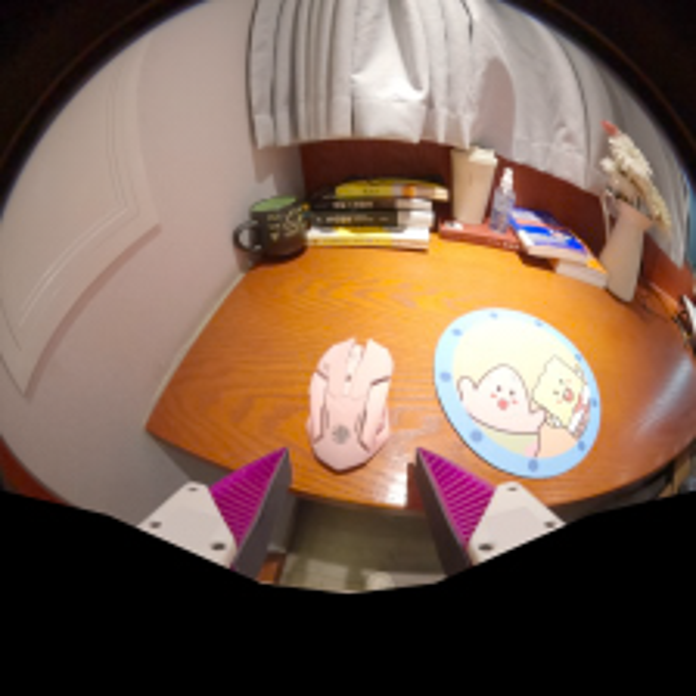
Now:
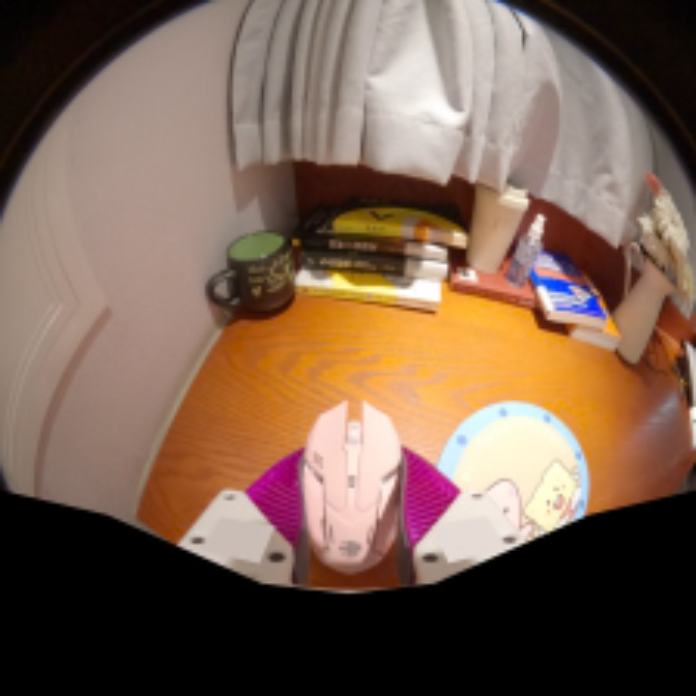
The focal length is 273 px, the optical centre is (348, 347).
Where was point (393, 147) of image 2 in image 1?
[374, 121]
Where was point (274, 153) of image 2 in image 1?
[285, 137]
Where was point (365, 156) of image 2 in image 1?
[354, 130]
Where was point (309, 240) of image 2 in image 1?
[316, 205]
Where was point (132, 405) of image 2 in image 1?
[163, 312]
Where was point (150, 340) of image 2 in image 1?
[186, 262]
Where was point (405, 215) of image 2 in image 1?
[395, 181]
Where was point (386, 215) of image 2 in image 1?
[379, 182]
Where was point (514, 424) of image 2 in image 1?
[506, 323]
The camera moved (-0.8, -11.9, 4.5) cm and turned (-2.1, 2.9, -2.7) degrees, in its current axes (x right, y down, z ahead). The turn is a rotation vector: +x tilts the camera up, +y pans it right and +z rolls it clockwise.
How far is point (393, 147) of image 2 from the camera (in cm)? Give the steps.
In image 1: (374, 121)
Lens distortion: too large to triangulate
Estimated depth ~ 21.9 cm
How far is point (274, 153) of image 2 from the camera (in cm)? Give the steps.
In image 1: (285, 137)
Lens distortion: too large to triangulate
Estimated depth ~ 30.0 cm
